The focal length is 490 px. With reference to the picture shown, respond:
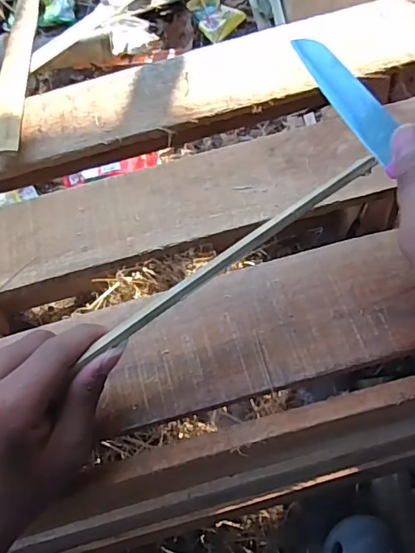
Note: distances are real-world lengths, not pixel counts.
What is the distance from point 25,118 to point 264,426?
0.34m

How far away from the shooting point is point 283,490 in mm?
517

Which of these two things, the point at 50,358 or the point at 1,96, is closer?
the point at 50,358

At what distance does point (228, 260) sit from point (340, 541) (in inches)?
16.53

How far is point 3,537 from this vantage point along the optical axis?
24.2 centimetres

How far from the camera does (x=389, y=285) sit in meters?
0.33

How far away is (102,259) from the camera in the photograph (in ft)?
1.18

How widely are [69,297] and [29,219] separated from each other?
373 millimetres

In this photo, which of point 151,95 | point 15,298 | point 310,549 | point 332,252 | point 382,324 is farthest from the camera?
point 15,298

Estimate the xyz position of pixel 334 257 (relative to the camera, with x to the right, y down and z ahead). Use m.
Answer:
(0.087, -0.012, 0.349)

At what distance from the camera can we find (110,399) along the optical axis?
301 mm

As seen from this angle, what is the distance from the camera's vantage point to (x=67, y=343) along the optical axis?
10.02 inches

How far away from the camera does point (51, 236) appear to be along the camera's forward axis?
0.38 meters

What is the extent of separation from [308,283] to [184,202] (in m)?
0.12

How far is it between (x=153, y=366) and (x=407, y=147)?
191 mm

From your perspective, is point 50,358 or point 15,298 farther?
point 15,298

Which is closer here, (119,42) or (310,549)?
(310,549)

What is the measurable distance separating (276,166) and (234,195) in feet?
0.14

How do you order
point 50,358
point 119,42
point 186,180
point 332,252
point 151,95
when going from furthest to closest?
point 119,42, point 151,95, point 186,180, point 332,252, point 50,358

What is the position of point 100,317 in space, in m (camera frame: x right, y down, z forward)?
(-0.075, 0.029, 0.337)

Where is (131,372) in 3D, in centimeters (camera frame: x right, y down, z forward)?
(-4.9, 6.2, 31.0)

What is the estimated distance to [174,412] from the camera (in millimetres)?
296

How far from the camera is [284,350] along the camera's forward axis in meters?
0.31
